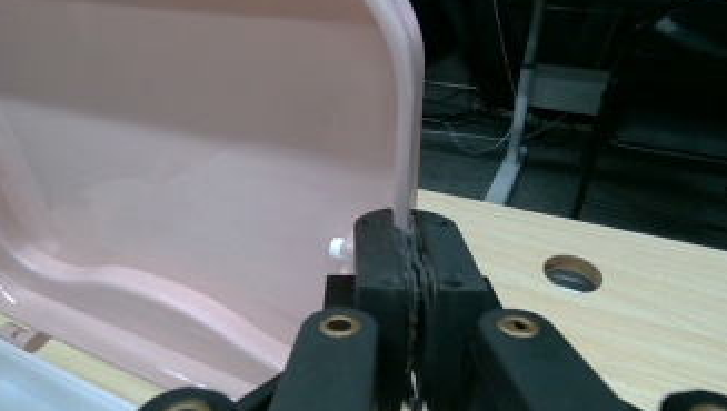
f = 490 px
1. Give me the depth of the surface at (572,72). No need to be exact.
155 centimeters
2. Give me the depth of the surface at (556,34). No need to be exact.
165 centimeters
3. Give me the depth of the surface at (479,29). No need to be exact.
195 centimeters
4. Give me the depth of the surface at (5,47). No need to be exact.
18 centimeters
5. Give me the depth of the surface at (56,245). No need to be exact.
22 centimeters
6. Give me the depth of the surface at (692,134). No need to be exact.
110 centimeters
